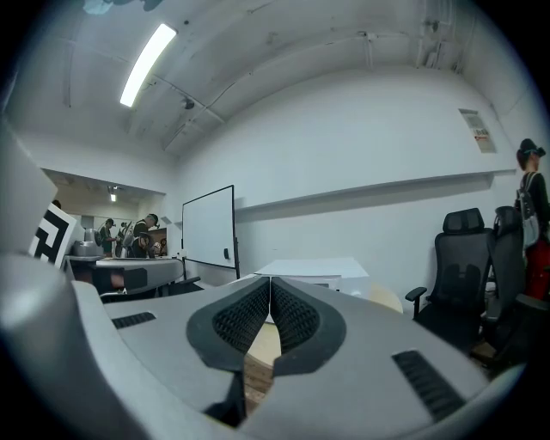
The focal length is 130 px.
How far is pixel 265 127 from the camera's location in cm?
140.7

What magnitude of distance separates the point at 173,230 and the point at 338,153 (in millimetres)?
3199

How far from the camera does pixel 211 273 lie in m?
1.717

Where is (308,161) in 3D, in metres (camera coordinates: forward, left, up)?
(1.137, -0.297, 0.515)

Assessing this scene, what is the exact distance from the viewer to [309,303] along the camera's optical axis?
0.217 ft

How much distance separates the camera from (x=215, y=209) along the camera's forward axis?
1455mm

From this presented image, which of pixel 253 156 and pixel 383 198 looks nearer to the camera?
pixel 383 198

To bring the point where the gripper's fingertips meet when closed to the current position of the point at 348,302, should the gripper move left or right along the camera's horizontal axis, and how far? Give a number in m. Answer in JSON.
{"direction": "right", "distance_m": 0.051}

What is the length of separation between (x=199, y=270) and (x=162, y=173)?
2.355m

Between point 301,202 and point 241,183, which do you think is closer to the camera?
point 301,202

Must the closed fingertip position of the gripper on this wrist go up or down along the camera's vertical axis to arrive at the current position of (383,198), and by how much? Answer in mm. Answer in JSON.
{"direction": "up", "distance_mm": 209}

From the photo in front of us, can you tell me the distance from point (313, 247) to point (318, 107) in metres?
1.475

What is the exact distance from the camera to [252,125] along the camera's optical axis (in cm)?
152.2

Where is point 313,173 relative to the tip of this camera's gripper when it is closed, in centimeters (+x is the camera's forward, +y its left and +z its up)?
(100.2, -34.0, 44.9)

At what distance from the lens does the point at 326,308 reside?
0.198 feet

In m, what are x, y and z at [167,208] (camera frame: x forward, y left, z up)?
(2.399, 2.438, 0.198)

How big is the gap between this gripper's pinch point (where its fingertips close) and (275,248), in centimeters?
130.1

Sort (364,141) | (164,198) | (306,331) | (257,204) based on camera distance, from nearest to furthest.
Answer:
(306,331) < (364,141) < (257,204) < (164,198)

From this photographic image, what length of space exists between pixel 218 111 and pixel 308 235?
227.7cm

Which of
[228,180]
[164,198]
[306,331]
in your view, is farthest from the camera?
[164,198]

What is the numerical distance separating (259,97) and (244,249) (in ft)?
7.102

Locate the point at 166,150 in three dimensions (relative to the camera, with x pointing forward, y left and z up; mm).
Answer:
(2276, 2548, 1542)

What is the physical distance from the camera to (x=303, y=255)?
122.4cm

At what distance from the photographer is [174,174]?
2542 millimetres

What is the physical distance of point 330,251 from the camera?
43.60 inches

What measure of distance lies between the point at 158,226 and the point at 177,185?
109.7 cm

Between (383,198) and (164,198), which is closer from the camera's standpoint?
(383,198)
